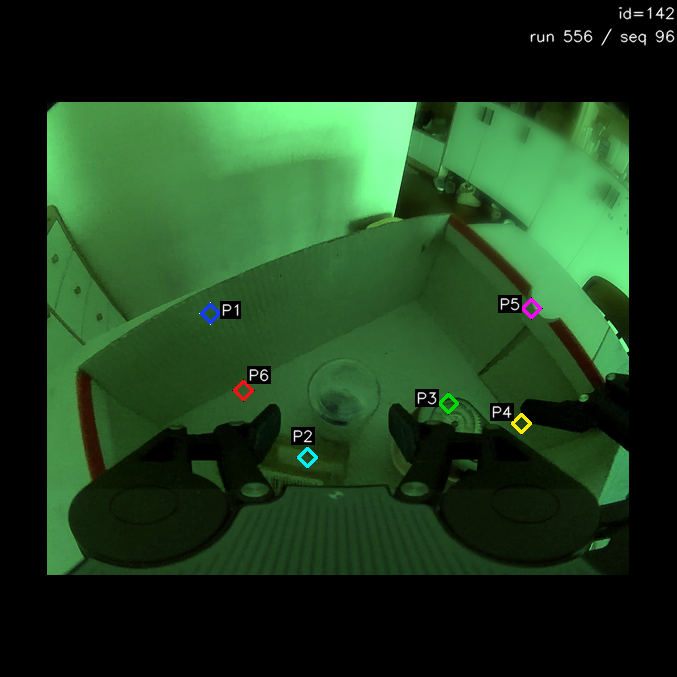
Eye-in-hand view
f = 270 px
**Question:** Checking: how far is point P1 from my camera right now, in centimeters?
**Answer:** around 13.3 cm

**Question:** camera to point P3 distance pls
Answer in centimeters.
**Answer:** around 17.6 cm

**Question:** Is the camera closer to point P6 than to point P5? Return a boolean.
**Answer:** false

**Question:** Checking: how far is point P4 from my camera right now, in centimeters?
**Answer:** around 19.2 cm

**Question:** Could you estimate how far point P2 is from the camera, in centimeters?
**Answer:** around 14.7 cm

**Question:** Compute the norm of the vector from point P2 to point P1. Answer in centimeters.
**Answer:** around 9.7 cm

